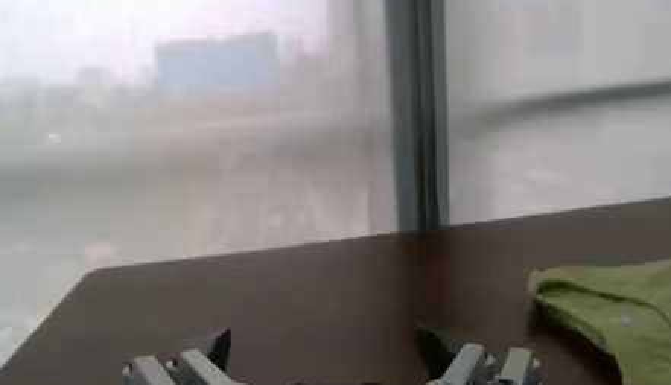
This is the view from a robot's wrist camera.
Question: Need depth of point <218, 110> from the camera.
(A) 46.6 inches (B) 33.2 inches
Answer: B

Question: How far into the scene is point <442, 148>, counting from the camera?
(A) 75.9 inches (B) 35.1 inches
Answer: B

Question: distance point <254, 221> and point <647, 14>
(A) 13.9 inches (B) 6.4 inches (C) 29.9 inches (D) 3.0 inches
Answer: C

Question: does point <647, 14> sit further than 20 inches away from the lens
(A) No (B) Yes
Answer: B

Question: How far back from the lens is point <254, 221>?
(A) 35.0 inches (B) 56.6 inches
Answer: A

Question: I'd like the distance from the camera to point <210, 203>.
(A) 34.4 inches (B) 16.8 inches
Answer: A

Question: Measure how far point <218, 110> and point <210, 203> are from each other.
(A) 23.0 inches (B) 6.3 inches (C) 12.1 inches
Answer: B

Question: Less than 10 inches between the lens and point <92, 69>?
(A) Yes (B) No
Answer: B

